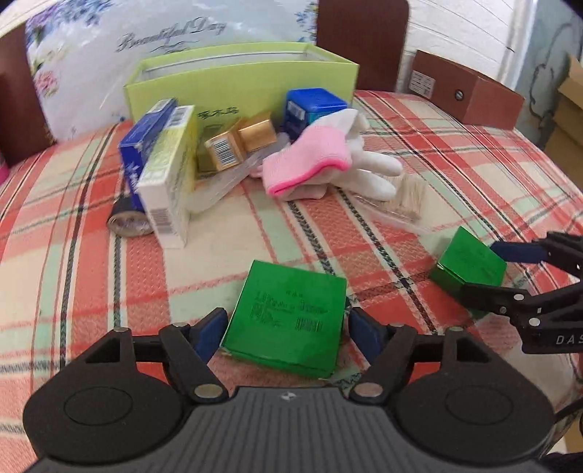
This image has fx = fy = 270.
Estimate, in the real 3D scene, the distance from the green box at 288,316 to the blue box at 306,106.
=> 8.5 inches
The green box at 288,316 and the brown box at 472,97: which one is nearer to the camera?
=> the green box
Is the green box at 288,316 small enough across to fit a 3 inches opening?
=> yes
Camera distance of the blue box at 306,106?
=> 9.9 inches
